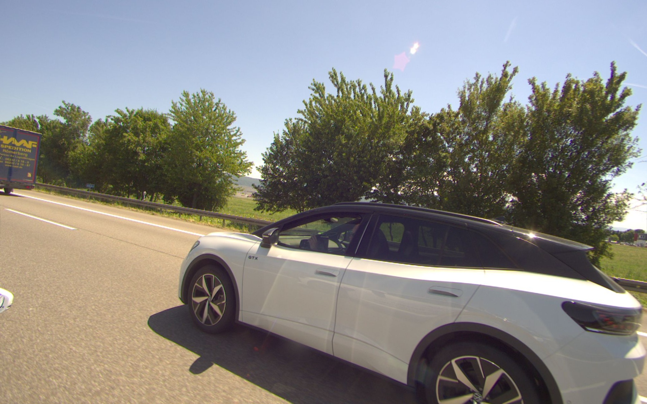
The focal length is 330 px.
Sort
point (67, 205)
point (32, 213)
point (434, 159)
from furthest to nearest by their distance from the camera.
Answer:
point (67, 205)
point (434, 159)
point (32, 213)

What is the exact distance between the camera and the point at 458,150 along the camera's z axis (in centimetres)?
1578

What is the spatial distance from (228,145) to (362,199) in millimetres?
14511

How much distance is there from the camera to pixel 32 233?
8.66m

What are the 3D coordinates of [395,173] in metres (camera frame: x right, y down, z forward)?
(3.85, -2.01, 18.28)

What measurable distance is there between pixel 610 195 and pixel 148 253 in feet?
55.9

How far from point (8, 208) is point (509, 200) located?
70.4ft

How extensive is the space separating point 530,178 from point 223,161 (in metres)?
21.1

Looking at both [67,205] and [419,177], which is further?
[67,205]

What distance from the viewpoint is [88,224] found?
39.6 ft

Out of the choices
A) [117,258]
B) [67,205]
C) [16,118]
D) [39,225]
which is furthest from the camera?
[16,118]

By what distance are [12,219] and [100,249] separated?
569 centimetres

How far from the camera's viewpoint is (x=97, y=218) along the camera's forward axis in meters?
14.4

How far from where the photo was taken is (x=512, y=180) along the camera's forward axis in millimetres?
14280

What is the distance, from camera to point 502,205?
49.7ft

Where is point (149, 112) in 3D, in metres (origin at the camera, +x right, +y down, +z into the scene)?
(-17.81, -9.68, 33.78)

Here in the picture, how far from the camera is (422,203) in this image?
16871mm

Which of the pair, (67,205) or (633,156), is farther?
(67,205)

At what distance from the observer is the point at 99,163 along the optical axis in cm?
3379

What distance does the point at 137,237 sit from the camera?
10486 mm

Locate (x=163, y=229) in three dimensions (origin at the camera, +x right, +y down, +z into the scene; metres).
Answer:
(-6.54, 0.73, 13.46)

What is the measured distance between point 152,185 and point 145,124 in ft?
18.1

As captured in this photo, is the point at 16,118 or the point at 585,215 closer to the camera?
the point at 585,215
